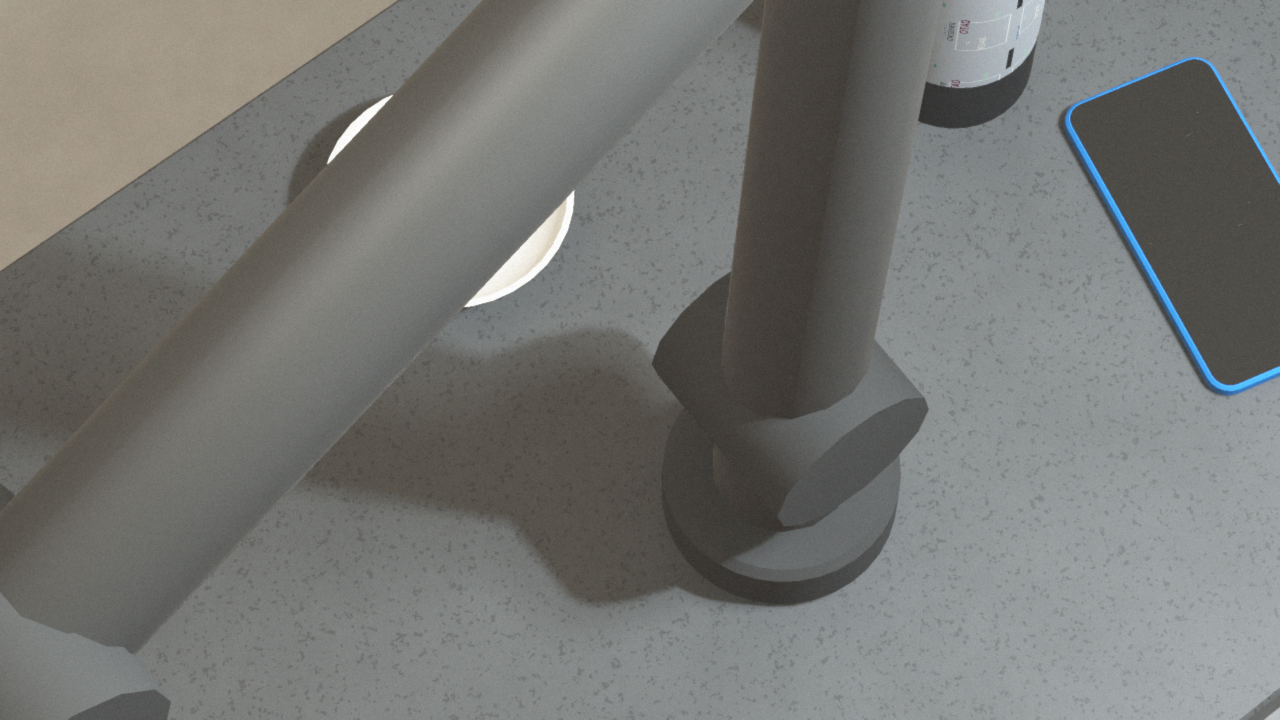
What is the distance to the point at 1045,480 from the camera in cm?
183.7

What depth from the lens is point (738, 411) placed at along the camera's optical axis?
5.548ft

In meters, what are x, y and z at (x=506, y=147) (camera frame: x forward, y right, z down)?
(1.249, -0.041, -0.065)

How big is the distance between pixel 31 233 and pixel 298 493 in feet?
3.60

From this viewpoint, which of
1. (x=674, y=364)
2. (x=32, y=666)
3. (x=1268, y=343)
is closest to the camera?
(x=32, y=666)

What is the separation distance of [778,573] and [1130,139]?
0.28m

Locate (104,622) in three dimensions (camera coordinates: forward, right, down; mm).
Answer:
(1258, -164, 81)

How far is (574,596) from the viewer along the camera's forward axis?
1.81 m

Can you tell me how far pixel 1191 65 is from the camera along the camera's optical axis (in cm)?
191.5

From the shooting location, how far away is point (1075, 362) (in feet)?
6.11

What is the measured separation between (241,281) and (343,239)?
0.118 feet

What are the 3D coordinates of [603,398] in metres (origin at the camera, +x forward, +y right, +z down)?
(1.852, -0.016, 0.017)

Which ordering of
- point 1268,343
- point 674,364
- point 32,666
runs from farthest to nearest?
point 1268,343
point 674,364
point 32,666

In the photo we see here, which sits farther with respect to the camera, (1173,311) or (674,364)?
(1173,311)

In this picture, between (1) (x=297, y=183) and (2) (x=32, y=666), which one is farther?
(1) (x=297, y=183)

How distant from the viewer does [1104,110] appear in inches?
75.01

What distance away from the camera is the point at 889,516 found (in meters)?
1.79

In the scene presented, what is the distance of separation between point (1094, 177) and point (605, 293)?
0.23 metres

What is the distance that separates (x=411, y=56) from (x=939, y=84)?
9.84 inches

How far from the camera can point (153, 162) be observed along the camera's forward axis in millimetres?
2907

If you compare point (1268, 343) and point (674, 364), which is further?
point (1268, 343)

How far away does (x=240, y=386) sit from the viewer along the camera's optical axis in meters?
1.25

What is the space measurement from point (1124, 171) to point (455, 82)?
69.7 centimetres
